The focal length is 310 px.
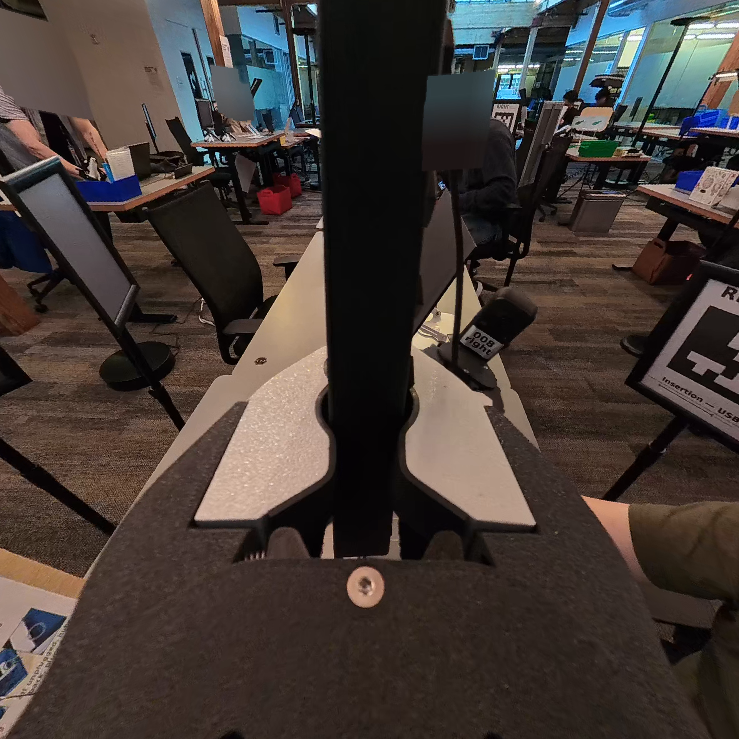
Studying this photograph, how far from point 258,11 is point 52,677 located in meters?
7.774

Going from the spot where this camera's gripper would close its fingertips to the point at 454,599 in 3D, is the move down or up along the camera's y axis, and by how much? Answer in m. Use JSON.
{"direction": "down", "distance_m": 0.044}

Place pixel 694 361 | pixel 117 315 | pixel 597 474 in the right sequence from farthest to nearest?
1. pixel 597 474
2. pixel 117 315
3. pixel 694 361

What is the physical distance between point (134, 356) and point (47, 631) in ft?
2.331

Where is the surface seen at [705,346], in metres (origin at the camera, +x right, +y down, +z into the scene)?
(0.644, -0.045, 0.595)

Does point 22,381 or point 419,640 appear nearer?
point 419,640

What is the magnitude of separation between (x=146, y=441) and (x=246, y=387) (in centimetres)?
111.3

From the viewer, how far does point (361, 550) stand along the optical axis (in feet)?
0.358

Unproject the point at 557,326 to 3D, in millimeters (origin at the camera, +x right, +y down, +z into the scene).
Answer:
(1330, -307, 2198)

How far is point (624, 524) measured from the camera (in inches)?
16.11

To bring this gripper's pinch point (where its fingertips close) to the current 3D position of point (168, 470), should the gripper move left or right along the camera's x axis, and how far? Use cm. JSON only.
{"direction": "left", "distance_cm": 4.6}

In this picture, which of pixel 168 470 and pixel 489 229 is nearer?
pixel 168 470

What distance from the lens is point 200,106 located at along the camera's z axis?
3.775m

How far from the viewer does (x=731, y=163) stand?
3568mm

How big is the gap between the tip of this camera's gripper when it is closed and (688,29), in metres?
7.571

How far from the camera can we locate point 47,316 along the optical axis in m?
2.376

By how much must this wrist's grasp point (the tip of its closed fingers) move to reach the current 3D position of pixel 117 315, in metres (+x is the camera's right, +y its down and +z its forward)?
(-0.577, -0.116, 0.567)

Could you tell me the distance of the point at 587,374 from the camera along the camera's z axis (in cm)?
182.8

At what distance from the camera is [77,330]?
2.224m

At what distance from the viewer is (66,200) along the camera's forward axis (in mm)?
650

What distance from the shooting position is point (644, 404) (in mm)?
1646

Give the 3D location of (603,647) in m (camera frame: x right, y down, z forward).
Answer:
(0.034, 0.040, 0.045)

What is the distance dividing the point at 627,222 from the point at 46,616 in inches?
215.89

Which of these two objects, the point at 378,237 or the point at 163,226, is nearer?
the point at 378,237

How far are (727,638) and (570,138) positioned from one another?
2150 mm

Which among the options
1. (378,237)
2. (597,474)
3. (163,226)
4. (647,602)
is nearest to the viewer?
(378,237)

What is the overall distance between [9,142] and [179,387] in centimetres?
197.3
